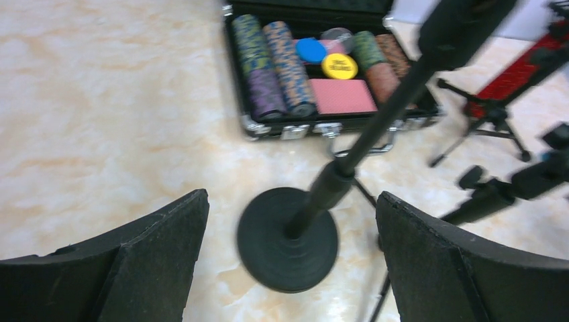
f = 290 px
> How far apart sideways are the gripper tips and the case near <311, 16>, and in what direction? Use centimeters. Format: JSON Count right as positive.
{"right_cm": 3.5}
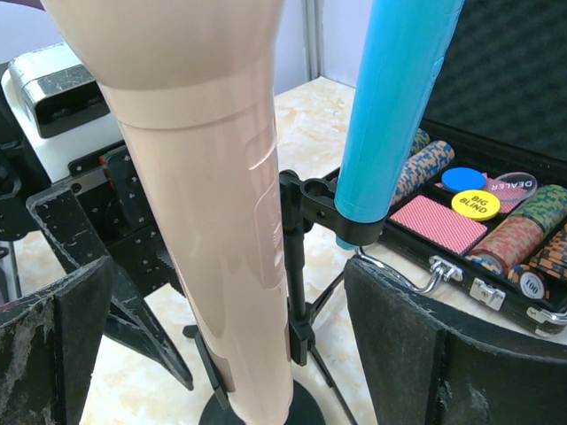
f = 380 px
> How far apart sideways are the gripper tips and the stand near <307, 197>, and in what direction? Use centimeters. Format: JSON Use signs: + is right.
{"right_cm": 4.8}
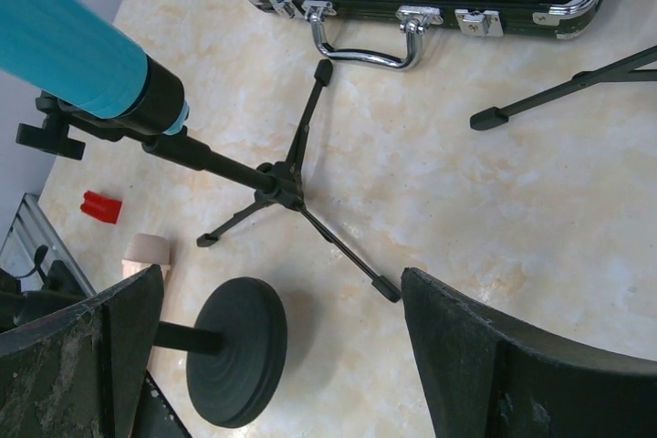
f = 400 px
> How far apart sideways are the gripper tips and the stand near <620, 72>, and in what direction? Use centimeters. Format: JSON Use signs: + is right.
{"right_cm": 17.0}
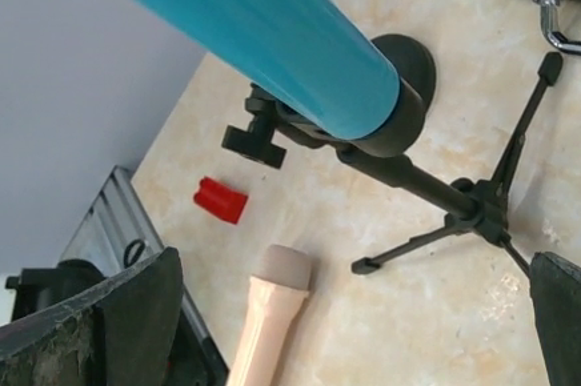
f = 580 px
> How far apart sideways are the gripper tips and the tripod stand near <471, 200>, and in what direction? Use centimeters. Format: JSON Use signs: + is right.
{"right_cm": 6.4}
